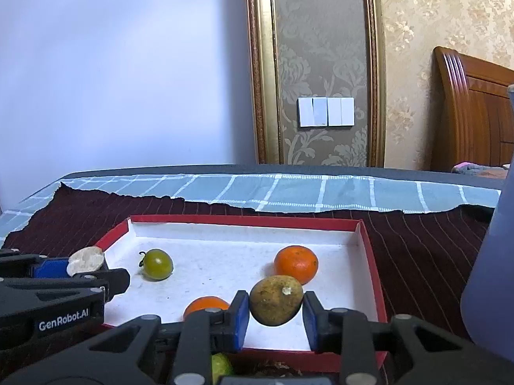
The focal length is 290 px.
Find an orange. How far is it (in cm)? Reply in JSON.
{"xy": [295, 261], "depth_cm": 27.9}
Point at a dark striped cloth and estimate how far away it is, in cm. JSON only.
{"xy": [425, 255], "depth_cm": 32.0}
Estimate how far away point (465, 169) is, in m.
0.806
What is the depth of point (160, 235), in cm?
38.3
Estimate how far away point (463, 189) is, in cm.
47.6
